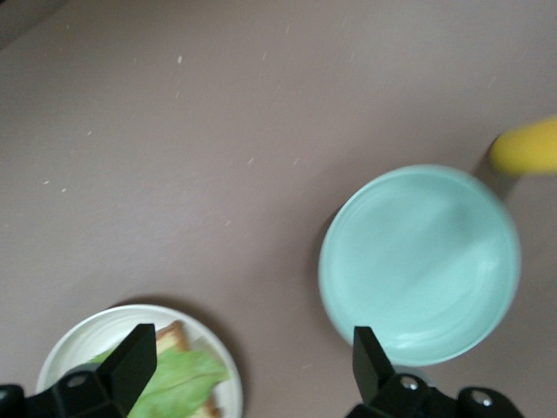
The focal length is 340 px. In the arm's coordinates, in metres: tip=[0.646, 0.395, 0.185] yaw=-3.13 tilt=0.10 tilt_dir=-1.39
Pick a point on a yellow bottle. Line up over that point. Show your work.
Yellow bottle: at (525, 150)
Going straight down, the gripper lands at: (272, 263)
Gap right in the picture ~ 0.236 m
Gap up in the picture ~ 0.108 m
Picture right, in the arm's axes = (cos(yaw), sin(yaw)) = (cos(-3.13), sin(-3.13)) = (-1.000, -0.012)
Picture up, in the arm's axes = (-sin(yaw), cos(yaw)) = (0.012, -1.000)
Move = gap right * picture right + gap up * picture up = 0.236 * (-1.000, -0.012) + 0.108 * (0.012, -1.000) = (-0.235, -0.111) m
Goal = tip + move = (0.646, 0.395) + (-0.235, -0.111) = (0.411, 0.284) m
Length of the move = sqrt((-0.235)**2 + (-0.111)**2) = 0.260 m
Lined up before the move (within 0.02 m)? 0.260 >= 0.02, so no
